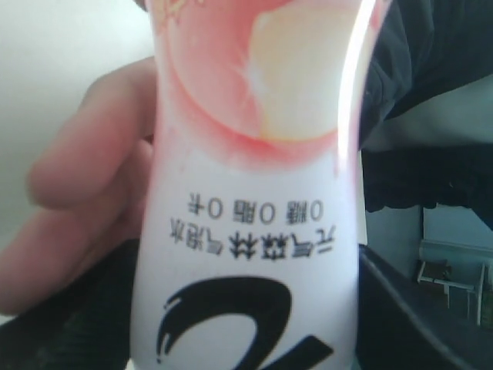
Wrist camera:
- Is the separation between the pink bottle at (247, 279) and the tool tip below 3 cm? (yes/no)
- No
